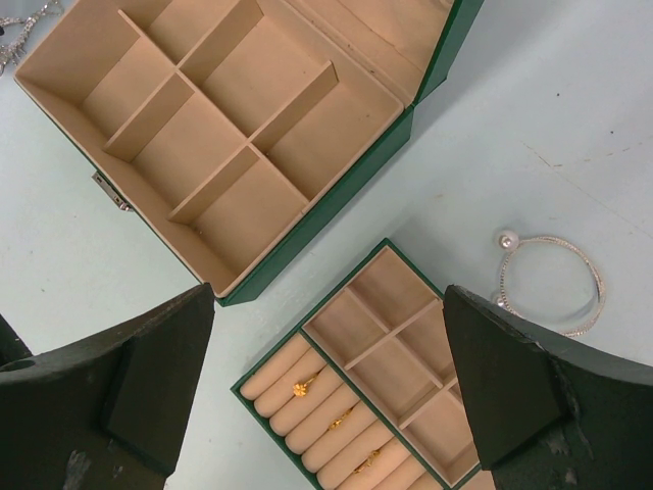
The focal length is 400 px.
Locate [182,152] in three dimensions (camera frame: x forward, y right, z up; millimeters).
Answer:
(319, -120, 76)

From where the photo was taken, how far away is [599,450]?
0.212ft

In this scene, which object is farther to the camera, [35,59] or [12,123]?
[12,123]

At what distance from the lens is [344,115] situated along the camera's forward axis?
30.0 centimetres

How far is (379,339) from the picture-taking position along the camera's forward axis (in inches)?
11.07

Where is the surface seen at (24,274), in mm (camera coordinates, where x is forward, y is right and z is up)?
(344, -267, -23)

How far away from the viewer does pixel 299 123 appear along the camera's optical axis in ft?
1.001

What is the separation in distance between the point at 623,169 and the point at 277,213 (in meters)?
0.247

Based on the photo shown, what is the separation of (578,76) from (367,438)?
0.967 feet

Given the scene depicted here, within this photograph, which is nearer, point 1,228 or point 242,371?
point 242,371

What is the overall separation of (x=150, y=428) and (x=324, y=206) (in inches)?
7.05

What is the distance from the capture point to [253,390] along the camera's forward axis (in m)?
0.285

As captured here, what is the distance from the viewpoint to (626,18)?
10.96 inches

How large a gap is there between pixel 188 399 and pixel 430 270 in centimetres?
20.5

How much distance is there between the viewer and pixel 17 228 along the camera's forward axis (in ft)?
1.143

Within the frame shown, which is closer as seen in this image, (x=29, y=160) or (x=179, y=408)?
(x=179, y=408)

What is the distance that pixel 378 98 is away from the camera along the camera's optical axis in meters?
0.262

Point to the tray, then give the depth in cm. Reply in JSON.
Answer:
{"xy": [267, 366], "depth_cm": 28.5}
